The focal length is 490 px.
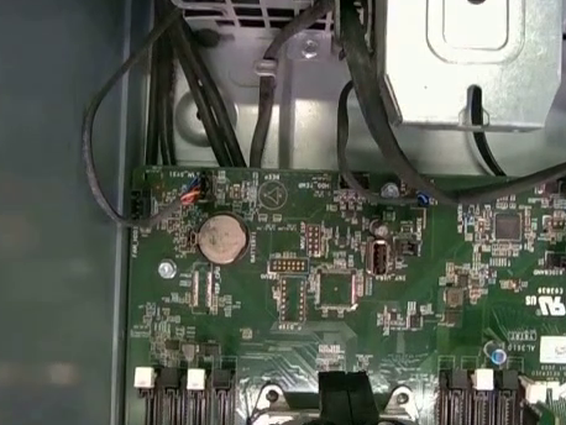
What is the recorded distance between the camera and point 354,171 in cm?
21.0

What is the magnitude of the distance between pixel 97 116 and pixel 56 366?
87mm

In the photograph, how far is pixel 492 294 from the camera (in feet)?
0.684

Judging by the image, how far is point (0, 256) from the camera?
0.439ft

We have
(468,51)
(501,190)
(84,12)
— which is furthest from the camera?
(501,190)

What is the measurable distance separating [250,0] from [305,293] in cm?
12.1

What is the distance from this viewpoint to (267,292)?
8.37 inches

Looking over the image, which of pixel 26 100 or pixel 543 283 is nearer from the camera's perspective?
pixel 26 100

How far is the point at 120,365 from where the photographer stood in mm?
212

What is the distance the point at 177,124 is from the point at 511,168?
6.11 inches

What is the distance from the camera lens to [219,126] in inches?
8.71

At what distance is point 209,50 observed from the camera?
22.9 centimetres

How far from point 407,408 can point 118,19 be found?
201 mm

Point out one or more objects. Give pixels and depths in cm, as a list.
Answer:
- motherboard (418, 295): 21.0 cm

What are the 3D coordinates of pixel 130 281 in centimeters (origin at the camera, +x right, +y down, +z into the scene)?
(-6.5, 2.9, 21.5)

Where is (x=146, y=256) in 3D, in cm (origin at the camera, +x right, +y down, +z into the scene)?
(-5.8, 1.8, 21.4)

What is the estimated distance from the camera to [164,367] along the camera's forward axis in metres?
0.197

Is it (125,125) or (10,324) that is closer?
(10,324)
